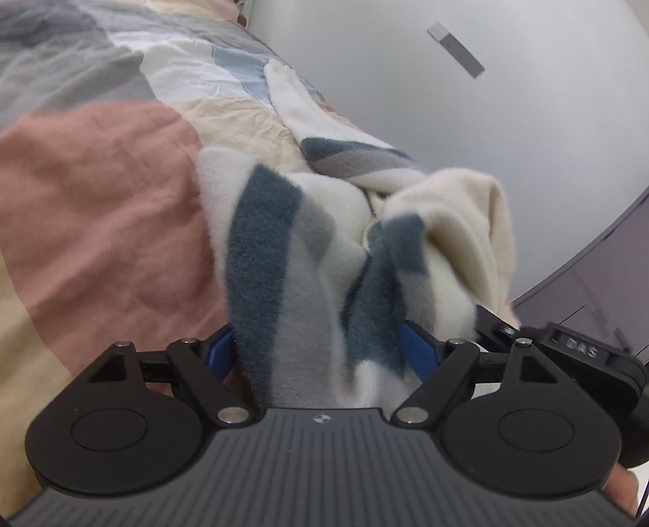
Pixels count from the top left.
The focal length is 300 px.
From the camera's point of view, is the spot at <432, 396> or the spot at <130, 237> farther away?
The spot at <130, 237>
Who is nearer to the camera, the spot at <196, 348> or the spot at <316, 461>?
The spot at <316, 461>
From this vantage point, how far off is the spot at <195, 202>? In centimetres, please.
18.6 cm
Please tell me whether the spot at <253, 321> or the spot at <514, 124> is farther from the camera.
The spot at <514, 124>
